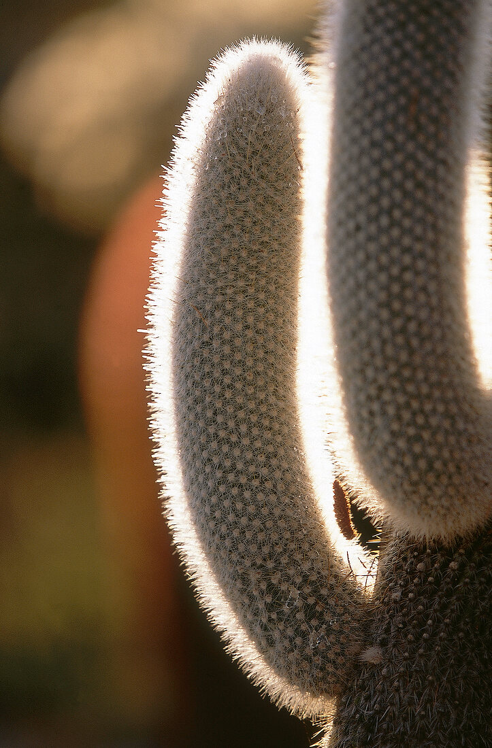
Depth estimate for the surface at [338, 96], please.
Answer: 30cm.
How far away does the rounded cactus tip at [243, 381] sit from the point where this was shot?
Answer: 34cm.
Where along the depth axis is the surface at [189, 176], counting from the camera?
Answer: 35cm.
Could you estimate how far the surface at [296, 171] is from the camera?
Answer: 34cm.
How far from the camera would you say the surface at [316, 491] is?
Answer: 34cm.
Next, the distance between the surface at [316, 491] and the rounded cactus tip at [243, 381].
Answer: 5cm.
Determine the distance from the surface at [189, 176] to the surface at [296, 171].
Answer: 4cm.
